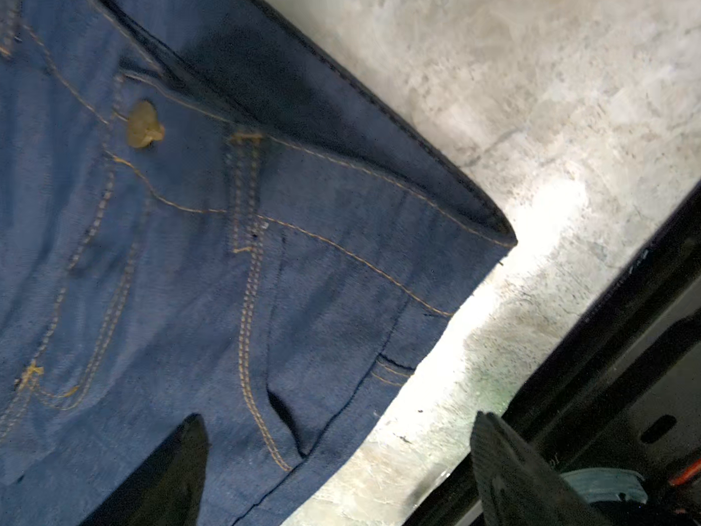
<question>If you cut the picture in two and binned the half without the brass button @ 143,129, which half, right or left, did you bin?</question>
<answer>right</answer>
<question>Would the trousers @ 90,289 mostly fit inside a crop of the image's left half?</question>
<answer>yes</answer>
